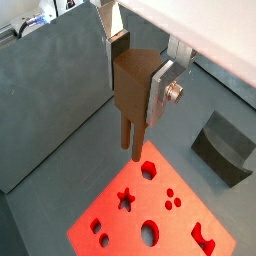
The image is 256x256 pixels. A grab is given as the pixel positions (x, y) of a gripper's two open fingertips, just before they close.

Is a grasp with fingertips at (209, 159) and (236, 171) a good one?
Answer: No

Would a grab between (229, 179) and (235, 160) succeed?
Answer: Yes

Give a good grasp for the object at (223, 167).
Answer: [[222, 150], [222, 181]]

